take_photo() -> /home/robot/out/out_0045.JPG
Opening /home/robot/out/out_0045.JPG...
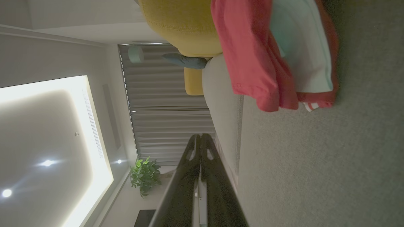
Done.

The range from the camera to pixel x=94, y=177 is 3.04 metres.
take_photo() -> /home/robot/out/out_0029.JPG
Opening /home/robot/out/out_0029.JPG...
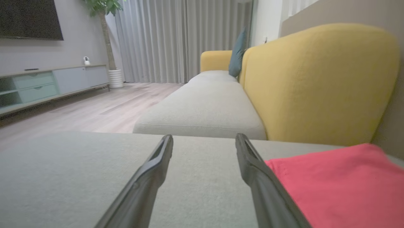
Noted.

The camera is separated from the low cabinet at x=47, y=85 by 1.84 metres.
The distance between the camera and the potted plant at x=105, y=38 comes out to 2.95 metres.
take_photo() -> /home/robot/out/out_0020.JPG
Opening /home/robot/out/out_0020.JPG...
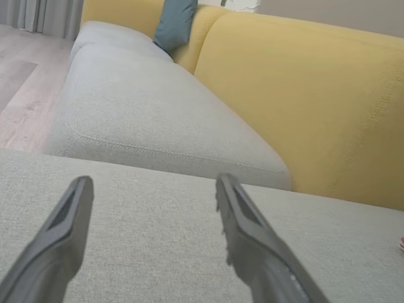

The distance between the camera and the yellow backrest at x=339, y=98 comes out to 0.76 metres.
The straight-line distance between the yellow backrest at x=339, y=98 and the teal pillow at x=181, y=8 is 1.32 metres.
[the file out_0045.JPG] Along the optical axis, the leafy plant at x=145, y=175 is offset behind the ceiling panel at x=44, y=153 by 1.41 metres.
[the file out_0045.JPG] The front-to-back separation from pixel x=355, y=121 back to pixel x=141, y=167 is 3.46 metres.
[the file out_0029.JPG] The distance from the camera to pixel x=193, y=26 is 3.31 metres.
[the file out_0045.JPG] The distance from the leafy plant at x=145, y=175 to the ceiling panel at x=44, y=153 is 1.84 metres.
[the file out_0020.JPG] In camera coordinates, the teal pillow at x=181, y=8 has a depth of 1.80 metres.
